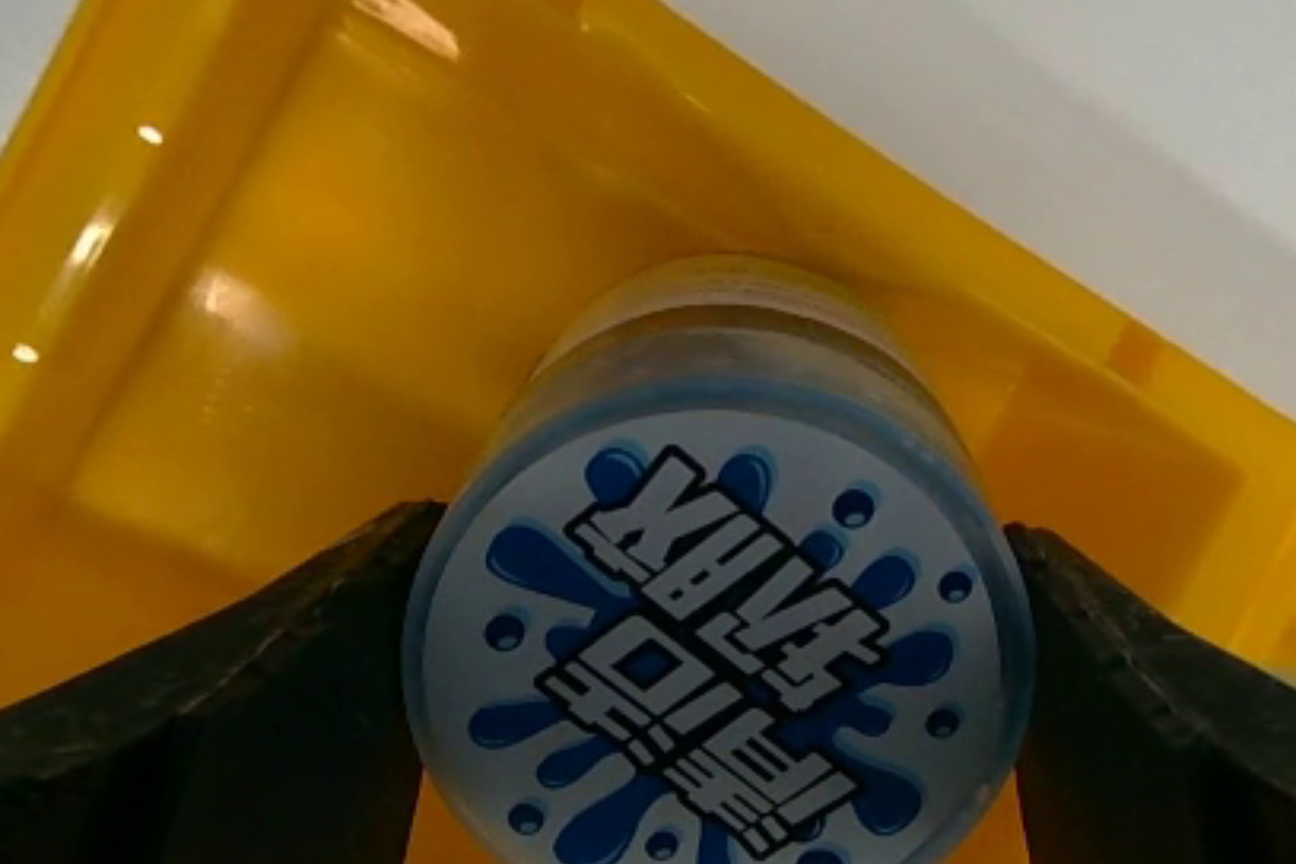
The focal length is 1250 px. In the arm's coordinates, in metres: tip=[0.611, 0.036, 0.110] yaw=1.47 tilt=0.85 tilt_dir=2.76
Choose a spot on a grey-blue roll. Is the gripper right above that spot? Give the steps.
Grey-blue roll: pixel (703, 643)
Going straight down, the gripper lands at: (724, 544)
Gap right in the picture ≈ -0.011 m
Gap up in the picture ≈ -0.003 m
Picture right, in the arm's axes = (cos(yaw), sin(yaw)) = (cos(1.47), sin(1.47)) = (0.101, 0.995)
Picture up, in the arm's axes = (-sin(yaw), cos(yaw)) = (-0.995, 0.101)
Move = gap right · picture right + gap up · picture up = -0.011 · (0.101, 0.995) + (-0.003) · (-0.995, 0.101) = (0.002, -0.011) m
Goal = tip + move = (0.611, 0.036) + (0.002, -0.011) = (0.613, 0.025) m
Distance to move = √(0.002² + (-0.011)²) = 0.011 m
Lined up (within 0.02 m)? 0.011 < 0.02, so yes
